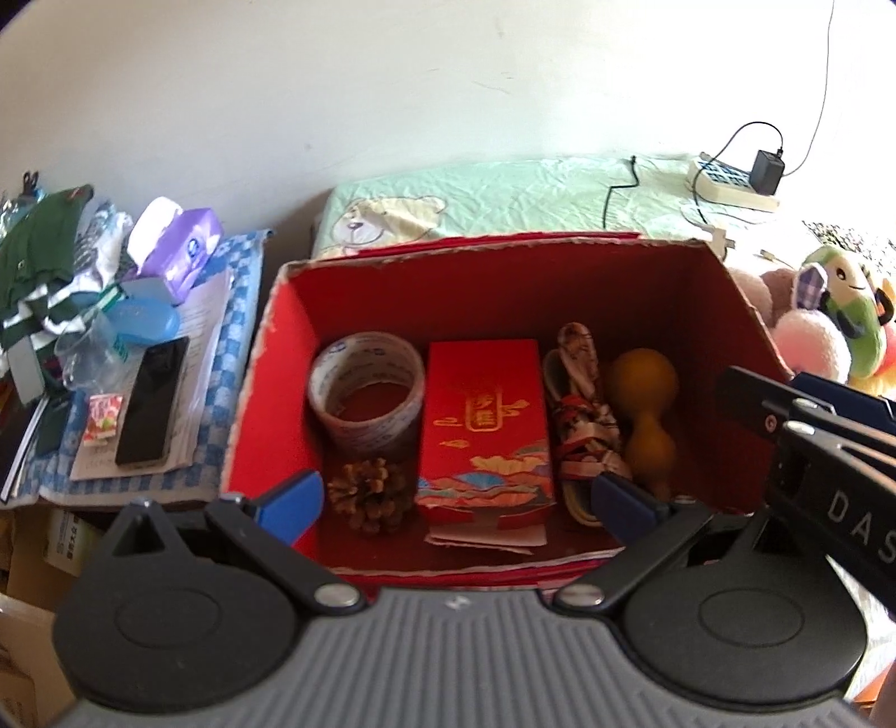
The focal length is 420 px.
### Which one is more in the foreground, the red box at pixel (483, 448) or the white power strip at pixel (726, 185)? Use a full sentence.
Weighing the red box at pixel (483, 448) against the white power strip at pixel (726, 185) for camera distance, the nearer is the red box.

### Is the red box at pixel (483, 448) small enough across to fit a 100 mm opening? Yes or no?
Yes.

